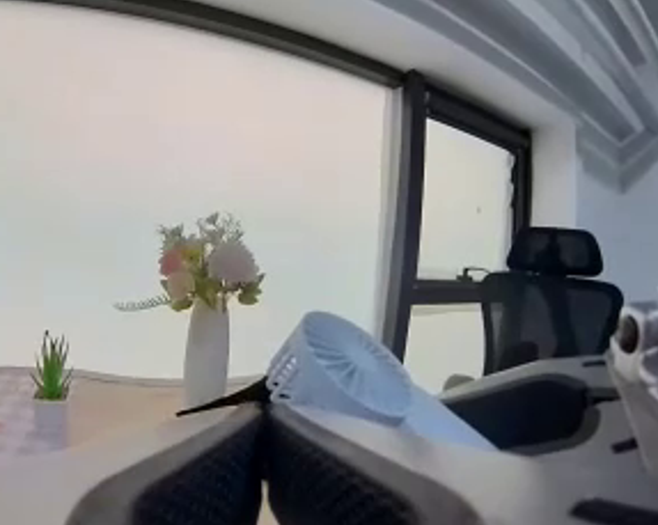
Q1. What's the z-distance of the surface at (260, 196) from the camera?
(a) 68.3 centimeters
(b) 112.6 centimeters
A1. b

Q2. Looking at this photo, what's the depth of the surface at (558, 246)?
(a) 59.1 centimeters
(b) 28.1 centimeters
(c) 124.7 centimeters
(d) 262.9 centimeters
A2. c

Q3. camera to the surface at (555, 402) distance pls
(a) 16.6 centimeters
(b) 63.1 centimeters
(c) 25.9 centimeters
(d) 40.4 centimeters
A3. a

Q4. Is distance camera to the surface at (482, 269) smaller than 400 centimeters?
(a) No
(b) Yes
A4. b

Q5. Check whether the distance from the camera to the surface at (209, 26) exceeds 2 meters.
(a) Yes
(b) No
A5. b

